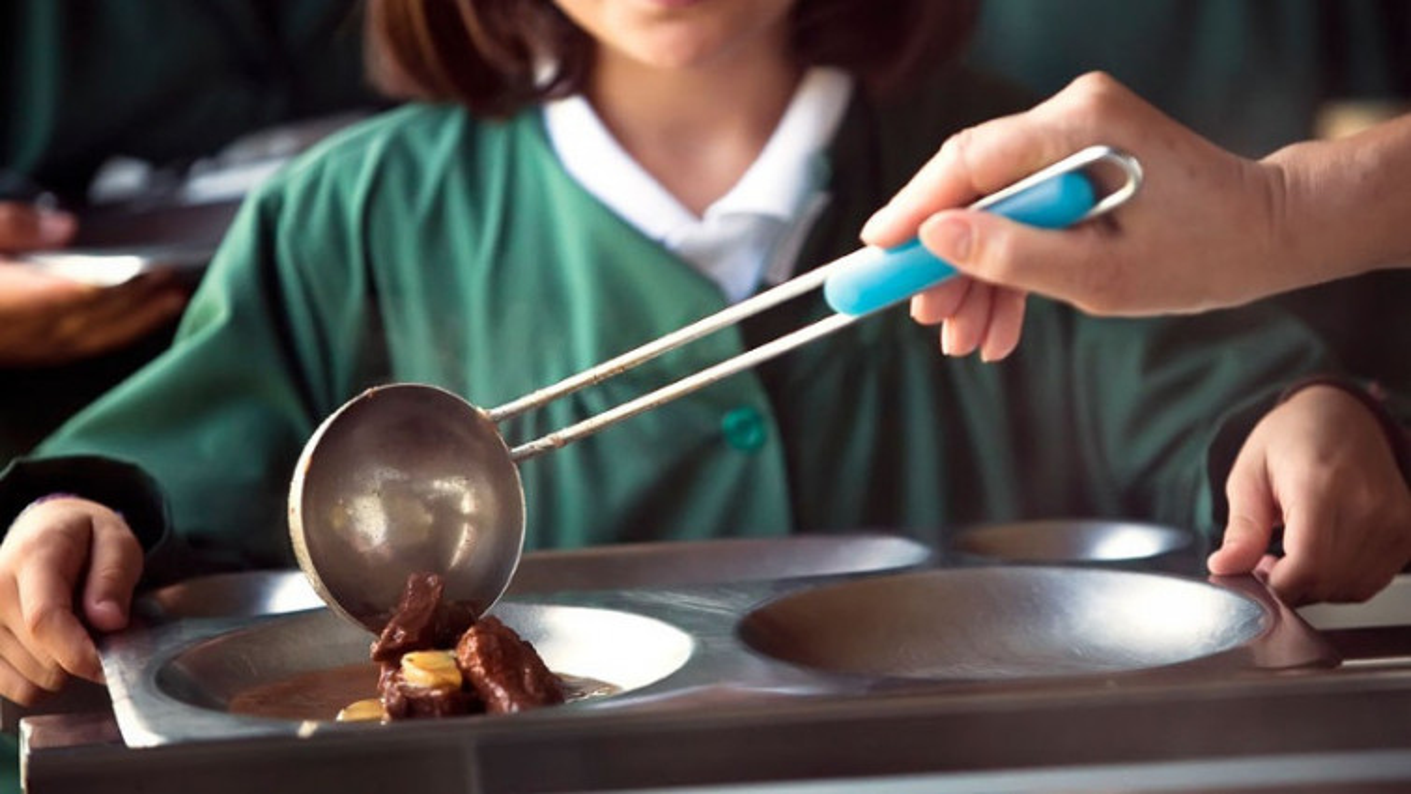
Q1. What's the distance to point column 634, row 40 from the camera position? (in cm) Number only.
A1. 117.7

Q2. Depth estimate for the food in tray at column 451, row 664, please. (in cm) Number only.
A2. 94.1

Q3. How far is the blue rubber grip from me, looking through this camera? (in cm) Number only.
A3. 95.3

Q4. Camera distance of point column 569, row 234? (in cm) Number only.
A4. 119.9

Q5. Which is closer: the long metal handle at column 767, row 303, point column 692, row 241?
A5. long metal handle at column 767, row 303

